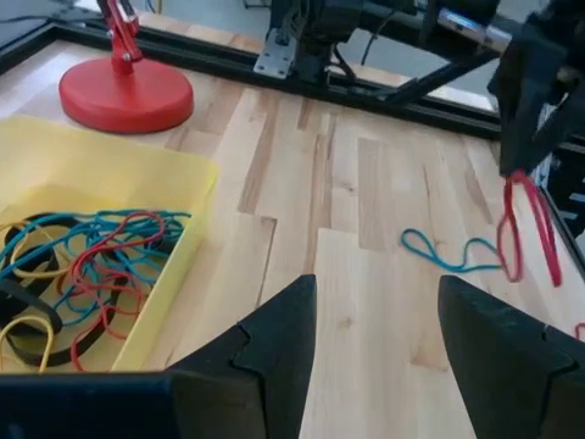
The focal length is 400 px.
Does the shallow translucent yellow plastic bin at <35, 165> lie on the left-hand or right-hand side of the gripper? Left, I think.
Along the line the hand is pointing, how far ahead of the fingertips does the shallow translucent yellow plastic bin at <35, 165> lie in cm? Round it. Approximately 26 cm.
